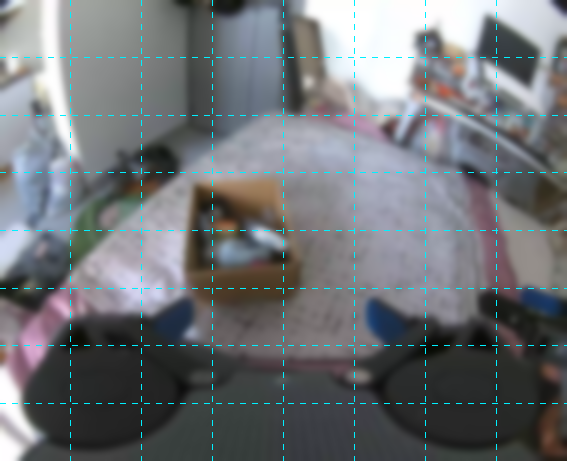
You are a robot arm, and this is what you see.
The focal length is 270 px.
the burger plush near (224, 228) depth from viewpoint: 0.440 m
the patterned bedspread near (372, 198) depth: 0.607 m
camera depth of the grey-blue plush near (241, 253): 0.360 m
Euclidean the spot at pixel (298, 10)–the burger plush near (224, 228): 1.337 m
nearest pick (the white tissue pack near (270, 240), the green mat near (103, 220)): the white tissue pack
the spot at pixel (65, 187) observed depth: 1.030 m
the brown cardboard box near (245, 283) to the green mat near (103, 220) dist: 1.113 m
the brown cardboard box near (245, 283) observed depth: 0.351 m
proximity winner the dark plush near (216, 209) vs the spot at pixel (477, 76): the dark plush near (216, 209)
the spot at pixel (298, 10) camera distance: 1.020 m
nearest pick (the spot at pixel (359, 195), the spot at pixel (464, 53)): the spot at pixel (359, 195)
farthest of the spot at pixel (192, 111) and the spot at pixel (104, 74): the spot at pixel (192, 111)
